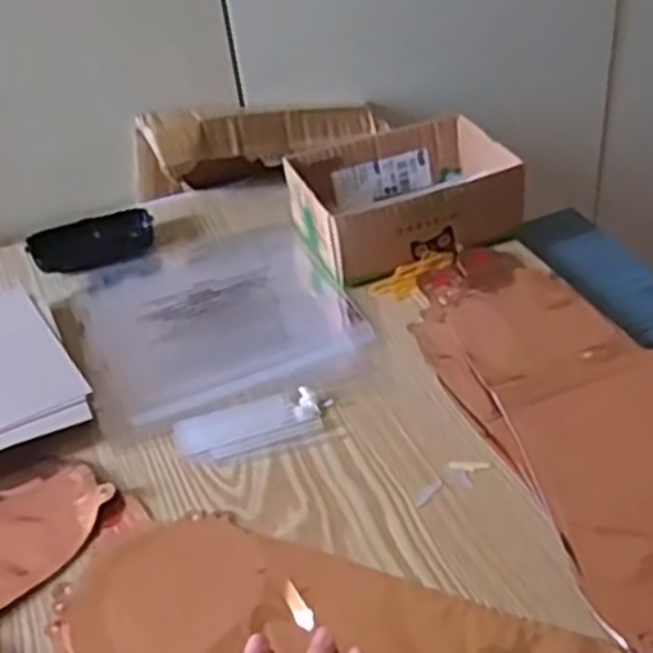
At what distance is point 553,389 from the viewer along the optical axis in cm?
62.7

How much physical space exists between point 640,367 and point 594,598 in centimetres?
21.2

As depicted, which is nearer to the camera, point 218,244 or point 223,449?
point 223,449

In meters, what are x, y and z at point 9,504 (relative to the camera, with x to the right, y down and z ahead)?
(-0.211, 0.120, 0.602)

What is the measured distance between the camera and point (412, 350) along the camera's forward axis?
2.266ft

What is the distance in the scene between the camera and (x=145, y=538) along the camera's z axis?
0.573 metres

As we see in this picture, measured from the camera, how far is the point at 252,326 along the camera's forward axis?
0.742m

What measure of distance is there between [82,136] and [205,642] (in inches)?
21.76

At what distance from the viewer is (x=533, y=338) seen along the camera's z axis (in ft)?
2.213

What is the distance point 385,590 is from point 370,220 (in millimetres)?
337

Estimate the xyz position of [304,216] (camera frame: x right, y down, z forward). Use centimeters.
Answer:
(-1.8, -9.8, 79.6)

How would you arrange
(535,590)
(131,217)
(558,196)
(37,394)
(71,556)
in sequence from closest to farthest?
(535,590)
(71,556)
(37,394)
(131,217)
(558,196)

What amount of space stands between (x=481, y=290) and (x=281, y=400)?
7.93 inches

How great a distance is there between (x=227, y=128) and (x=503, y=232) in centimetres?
29.4

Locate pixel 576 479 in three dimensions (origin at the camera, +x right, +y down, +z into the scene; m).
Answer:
(0.165, 0.101, 0.563)

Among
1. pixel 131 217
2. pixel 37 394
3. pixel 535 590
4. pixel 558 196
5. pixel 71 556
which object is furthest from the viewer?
pixel 558 196

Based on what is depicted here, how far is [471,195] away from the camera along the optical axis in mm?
767

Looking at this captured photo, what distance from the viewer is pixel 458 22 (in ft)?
3.490

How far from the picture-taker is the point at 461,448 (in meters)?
0.606

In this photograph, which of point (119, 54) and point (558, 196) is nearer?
point (119, 54)

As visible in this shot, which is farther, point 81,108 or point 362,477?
point 81,108

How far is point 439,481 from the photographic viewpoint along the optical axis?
1.914 ft

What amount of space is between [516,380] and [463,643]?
0.718 feet
